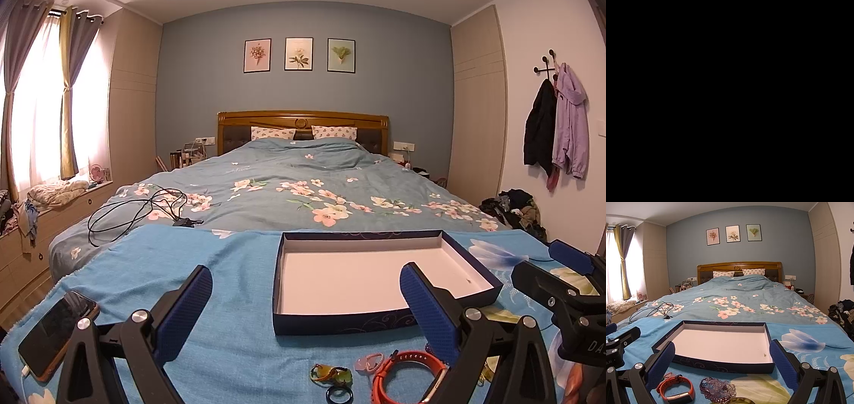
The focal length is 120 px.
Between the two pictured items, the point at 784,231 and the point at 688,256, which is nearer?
the point at 784,231

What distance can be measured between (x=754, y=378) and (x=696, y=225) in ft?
9.82

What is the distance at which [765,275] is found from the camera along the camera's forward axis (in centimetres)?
213.8

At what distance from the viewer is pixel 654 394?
132 millimetres

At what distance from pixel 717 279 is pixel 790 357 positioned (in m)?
2.14

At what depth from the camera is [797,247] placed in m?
1.96

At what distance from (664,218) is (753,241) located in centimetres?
216.5

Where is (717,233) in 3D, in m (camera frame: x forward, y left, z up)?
(2.231, 0.252, 1.544)

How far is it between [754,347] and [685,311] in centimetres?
56.6

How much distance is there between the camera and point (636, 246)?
1.79 metres

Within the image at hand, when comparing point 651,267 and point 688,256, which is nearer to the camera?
point 651,267

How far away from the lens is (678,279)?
273.0 centimetres

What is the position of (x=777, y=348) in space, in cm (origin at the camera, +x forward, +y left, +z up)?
(9.6, -4.4, -4.1)

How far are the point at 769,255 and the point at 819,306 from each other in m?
1.49

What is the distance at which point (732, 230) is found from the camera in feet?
7.06

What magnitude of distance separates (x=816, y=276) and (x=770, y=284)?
50.02 inches

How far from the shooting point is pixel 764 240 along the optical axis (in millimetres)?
2091

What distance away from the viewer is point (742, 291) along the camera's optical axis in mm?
1426

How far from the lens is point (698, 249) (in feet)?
7.93

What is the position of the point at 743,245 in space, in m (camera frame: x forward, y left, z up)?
(2.214, -0.298, 1.188)

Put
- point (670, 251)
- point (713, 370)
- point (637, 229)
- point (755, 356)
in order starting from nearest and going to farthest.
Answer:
point (713, 370), point (755, 356), point (637, 229), point (670, 251)

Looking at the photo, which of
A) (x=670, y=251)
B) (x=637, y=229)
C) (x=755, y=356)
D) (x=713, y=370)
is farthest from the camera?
(x=670, y=251)

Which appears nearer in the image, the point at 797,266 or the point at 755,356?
the point at 755,356
